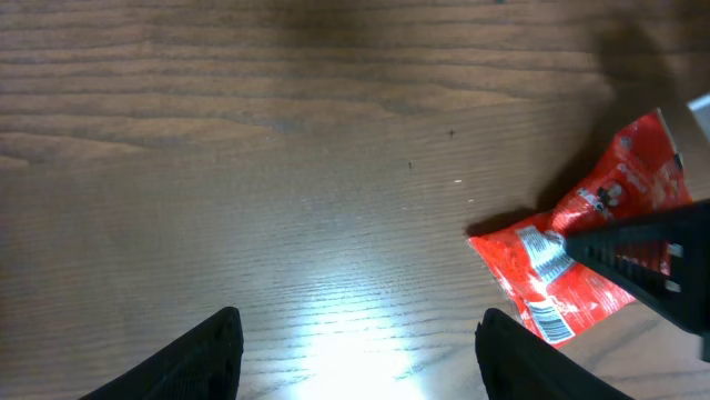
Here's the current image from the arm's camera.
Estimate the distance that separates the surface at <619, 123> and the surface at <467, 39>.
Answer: approx 5.4 inches
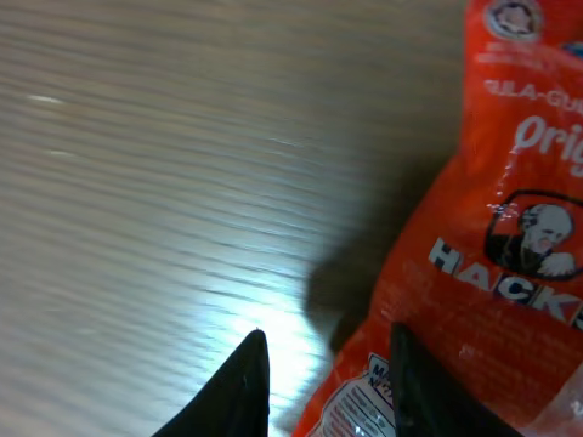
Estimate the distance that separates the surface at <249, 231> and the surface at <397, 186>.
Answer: approx 1.7 inches
